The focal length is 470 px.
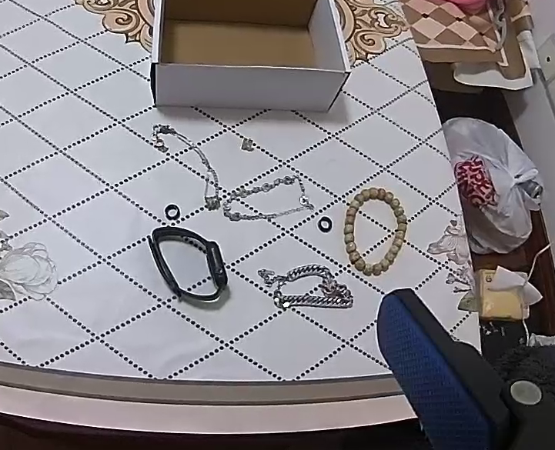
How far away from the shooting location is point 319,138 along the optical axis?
47.1cm

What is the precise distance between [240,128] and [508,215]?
652 mm

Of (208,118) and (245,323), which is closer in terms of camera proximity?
(245,323)

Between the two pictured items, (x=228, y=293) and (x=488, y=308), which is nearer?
(x=228, y=293)

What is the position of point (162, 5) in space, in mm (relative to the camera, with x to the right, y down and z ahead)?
(-106, -211, 409)

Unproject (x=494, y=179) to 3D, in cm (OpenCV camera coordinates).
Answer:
(41.8, -7.1, 83.4)

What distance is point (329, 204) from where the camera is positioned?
450 millimetres

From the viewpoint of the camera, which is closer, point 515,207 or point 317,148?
point 317,148

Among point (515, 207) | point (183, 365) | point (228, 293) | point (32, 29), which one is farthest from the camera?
point (515, 207)

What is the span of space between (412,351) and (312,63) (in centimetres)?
43.9

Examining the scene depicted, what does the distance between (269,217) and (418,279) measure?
158 millimetres

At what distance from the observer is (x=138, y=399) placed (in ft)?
1.170

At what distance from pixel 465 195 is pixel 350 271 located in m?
0.533

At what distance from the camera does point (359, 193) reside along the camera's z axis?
1.495ft

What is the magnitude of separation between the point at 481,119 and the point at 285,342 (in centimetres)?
79.3

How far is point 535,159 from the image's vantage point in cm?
97.6

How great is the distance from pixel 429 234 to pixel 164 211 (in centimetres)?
26.2

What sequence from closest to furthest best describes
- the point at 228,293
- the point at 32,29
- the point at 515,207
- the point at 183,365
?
the point at 183,365 < the point at 228,293 < the point at 32,29 < the point at 515,207

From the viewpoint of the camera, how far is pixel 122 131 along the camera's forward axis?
16.77 inches

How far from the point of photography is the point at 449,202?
48.1 cm

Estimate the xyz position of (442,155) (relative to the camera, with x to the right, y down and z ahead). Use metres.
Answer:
(0.185, -0.071, 0.500)

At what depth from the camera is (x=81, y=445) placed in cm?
69.3

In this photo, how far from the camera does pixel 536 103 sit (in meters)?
0.943
